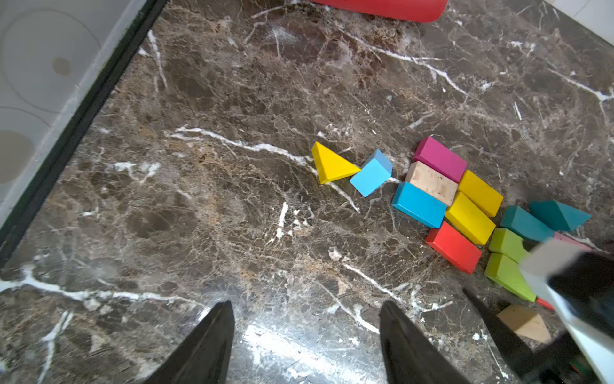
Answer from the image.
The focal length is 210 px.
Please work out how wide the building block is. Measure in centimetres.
2.9 centimeters
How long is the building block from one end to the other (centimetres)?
6.6 centimeters
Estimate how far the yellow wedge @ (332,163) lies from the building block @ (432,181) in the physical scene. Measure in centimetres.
13.2 centimeters
